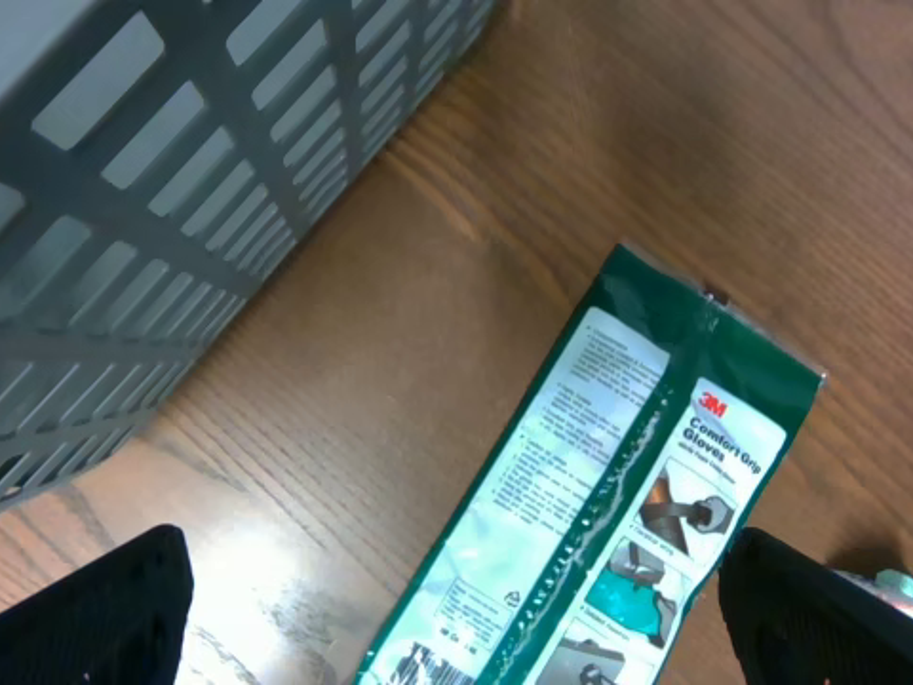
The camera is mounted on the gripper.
For the TCP to aim directly at the grey basket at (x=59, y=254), the required in-plane correction is 8.0 centimeters left and 3.3 centimeters up.
The approach depth from the fingertips to the grey basket is about 5.0 centimeters.
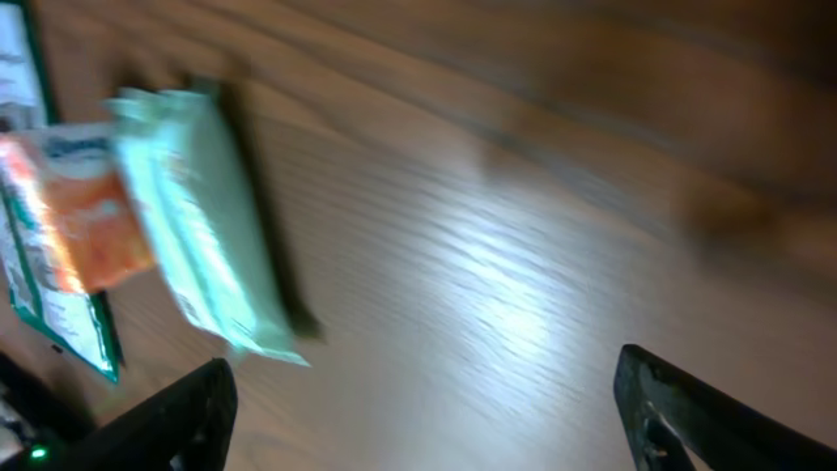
For the TCP to aim directly at the packet at (x=178, y=162), the required in-plane correction is 8.9 centimeters left and 2.9 centimeters up.
The approach depth from the fingertips to the packet at (x=178, y=162) is about 8.2 centimeters.
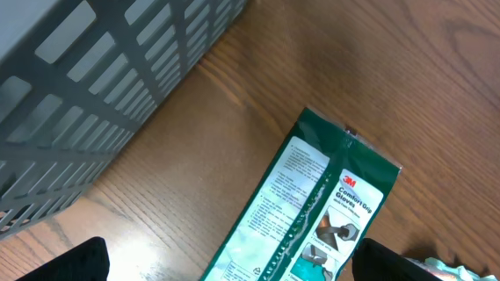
For the TCP to aim directly at the grey basket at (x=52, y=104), the required in-plane correction is 7.7 centimeters left and 3.7 centimeters up.
The approach depth from the fingertips to the grey basket is about 5.1 centimeters.
